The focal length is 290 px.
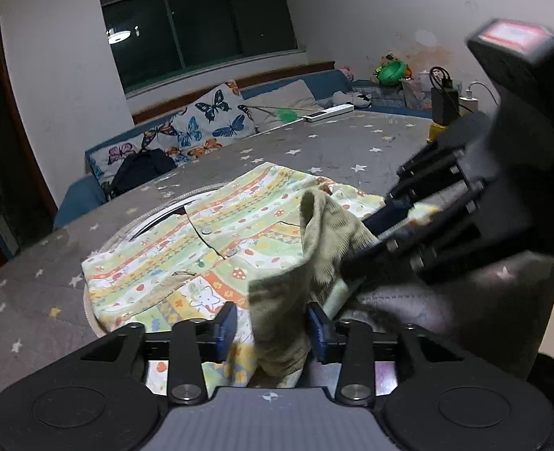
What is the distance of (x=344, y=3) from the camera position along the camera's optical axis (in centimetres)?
208.6

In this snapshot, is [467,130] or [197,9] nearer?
[467,130]

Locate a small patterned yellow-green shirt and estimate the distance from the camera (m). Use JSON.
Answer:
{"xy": [207, 245], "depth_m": 0.325}

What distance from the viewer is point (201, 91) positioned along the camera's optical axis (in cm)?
217.2

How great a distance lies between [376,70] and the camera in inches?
84.26

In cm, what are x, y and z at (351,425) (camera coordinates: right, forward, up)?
(1.5, 4.8, -4.1)

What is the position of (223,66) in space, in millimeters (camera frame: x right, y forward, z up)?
(-503, 2475, 1543)

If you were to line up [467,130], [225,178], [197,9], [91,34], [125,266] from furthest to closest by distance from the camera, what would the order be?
[197,9] → [91,34] → [225,178] → [125,266] → [467,130]

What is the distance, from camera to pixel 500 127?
0.133m

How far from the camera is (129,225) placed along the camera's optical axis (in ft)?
1.418

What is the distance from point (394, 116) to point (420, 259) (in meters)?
0.638

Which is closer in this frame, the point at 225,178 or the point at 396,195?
the point at 396,195

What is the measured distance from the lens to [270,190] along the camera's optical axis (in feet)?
1.360

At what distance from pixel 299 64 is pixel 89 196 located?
103.42 inches

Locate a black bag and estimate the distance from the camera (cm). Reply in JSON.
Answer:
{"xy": [141, 170], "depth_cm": 147.5}

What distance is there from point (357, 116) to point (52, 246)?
2.568 feet

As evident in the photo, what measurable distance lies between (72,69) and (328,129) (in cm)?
190.9

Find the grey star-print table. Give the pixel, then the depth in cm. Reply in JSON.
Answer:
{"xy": [28, 307], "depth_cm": 28.8}

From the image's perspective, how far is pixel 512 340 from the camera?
138 mm

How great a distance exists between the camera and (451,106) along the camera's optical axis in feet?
1.357
